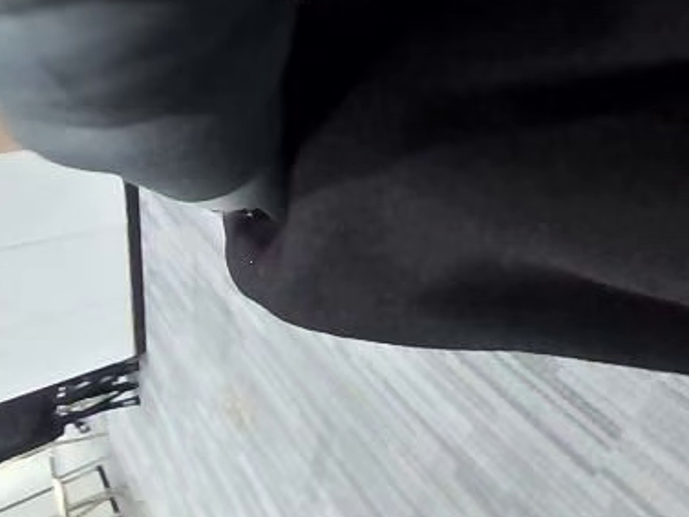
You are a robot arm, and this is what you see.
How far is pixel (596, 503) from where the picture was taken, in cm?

roughly 93.1 centimeters

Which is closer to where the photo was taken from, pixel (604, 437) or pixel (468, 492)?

pixel (604, 437)

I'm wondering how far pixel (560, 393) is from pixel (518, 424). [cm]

roughly 9.7 centimeters

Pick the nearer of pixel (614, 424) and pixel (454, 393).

pixel (614, 424)

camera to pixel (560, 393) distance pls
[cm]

roughly 94.3 centimeters

